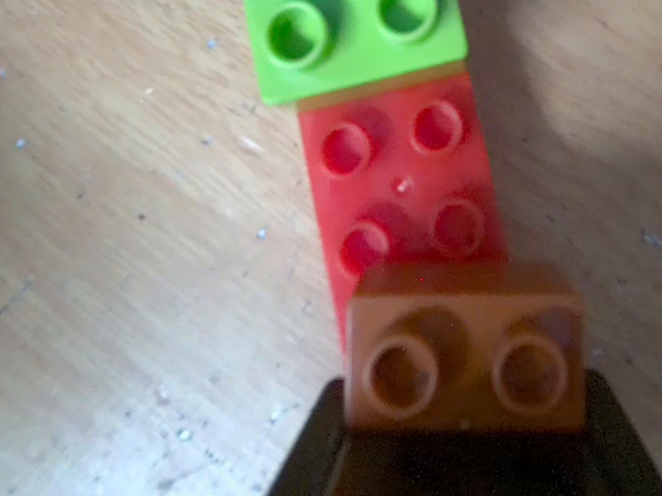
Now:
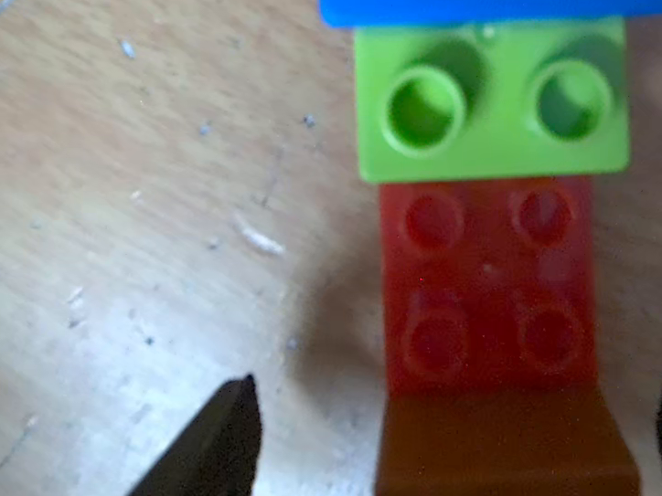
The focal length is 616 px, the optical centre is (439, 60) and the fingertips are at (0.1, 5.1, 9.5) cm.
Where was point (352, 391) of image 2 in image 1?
[307, 282]
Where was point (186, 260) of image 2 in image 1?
[182, 151]
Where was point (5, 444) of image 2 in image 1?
[6, 294]
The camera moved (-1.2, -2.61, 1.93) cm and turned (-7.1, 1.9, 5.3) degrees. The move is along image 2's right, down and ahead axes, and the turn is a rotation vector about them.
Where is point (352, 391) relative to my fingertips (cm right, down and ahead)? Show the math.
Match in image 1: (307, 282)
Lens distortion: small
Corrected for the turn = (307, 282) rotated by (7.1, -1.9, -5.3) degrees = (308, 212)
Shift in y = 212 - 391 = -179 px
Pixels from centre = 212 - 60 = 152 px
Depth = (focal length * move down - pixels from centre * move ahead) / shift = (616 * (-2.61) - 152 * 1.93) / (-179) = (-1607.76 - 293.36) / (-179) = -1901.12 / (-179) = 10.6 cm
Right of the camera ~ -1.5 cm
Down from the camera ~ 5.3 cm
From the fingertips = (right, down, depth) - fingertips = (-1.5, 5.3, 10.6) - (0.1, 5.1, 9.5) = (-1.6, 0.2, 1.1) cm
Between the fingers? maybe
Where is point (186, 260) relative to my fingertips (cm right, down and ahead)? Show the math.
Match in image 1: (182, 151)
Lens distortion: small
Corrected for the turn = (182, 151) rotated by (7.1, -1.9, -5.3) degrees = (167, 99)
Shift in y = 99 - 260 = -161 px
Pixels from centre = 99 - 60 = 39 px
Depth = (focal length * move down - pixels from centre * move ahead) / shift = (616 * (-2.61) - 39 * 1.93) / (-161) = (-1607.76 - 75.27) / (-161) = -1683.03 / (-161) = 10.5 cm
Right of the camera ~ -4.3 cm
Down from the camera ~ 3.2 cm
From the fingertips = (right, down, depth) - fingertips = (-4.3, 3.2, 10.5) - (0.1, 5.1, 9.5) = (-4.4, -1.9, 1.0) cm
Between the fingers? no
